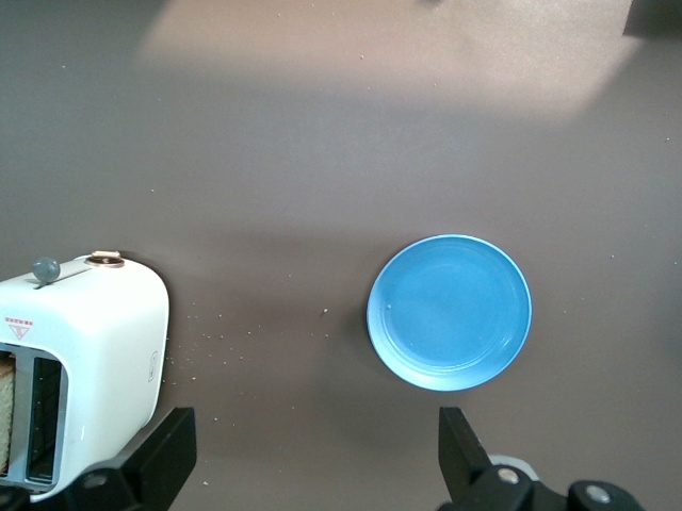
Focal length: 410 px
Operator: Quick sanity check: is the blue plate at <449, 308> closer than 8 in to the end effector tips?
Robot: nope
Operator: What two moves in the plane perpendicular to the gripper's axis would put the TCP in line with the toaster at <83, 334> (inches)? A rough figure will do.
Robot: left: 9 in, then down: 1 in
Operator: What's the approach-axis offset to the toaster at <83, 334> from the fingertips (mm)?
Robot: 200 mm
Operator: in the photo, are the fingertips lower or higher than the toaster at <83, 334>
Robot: lower
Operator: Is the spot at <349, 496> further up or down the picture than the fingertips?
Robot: down
